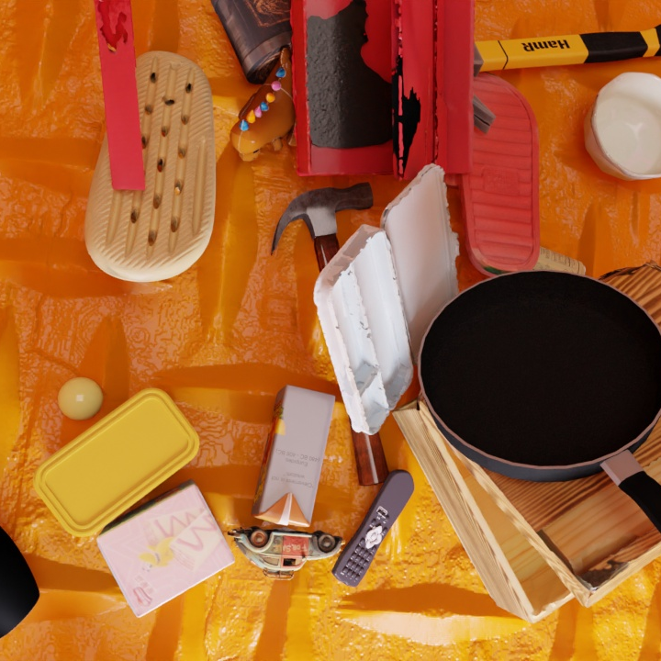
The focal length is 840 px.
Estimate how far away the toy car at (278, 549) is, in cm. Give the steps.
Opposite edges: (227, 533), (344, 541)
True size ~ 11.1 cm
Apparent size = sqrt((344 - 227)**2 + (541 - 533)**2) = 117 px
Distance from the camera = focal length * true size / apparent size = 840 * 11.1 / 117 = 79.7 cm
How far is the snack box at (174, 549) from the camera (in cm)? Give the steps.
Opposite edges: (113, 576), (216, 520)
True size ~ 10.5 cm
Apparent size = sqrt((216 - 113)**2 + (576 - 520)**2) = 117 px
Distance from the camera = focal length * true size / apparent size = 840 * 10.5 / 117 = 75.4 cm
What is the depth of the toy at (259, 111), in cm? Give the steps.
Opposite edges: (290, 56), (230, 143)
True size ~ 10.2 cm
Apparent size = sqrt((290 - 230)**2 + (143 - 56)**2) = 106 px
Distance from the camera = focal length * true size / apparent size = 840 * 10.2 / 106 = 80.8 cm
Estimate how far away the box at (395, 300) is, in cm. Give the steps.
Opposite edges: (443, 172), (336, 382)
True size ~ 21.6 cm
Apparent size = sqrt((443 - 336)**2 + (382 - 172)**2) = 236 px
Distance from the camera = focal length * true size / apparent size = 840 * 21.6 / 236 = 76.9 cm
